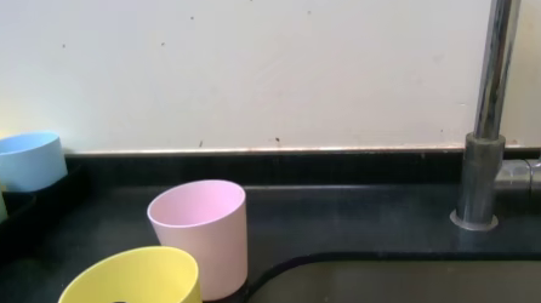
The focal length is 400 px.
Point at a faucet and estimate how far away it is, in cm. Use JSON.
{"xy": [491, 173], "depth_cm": 38.4}
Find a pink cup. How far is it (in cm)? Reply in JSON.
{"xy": [194, 234], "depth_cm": 29.5}
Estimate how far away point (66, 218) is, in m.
0.467
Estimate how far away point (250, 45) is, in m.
0.450
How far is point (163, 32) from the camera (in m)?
0.449
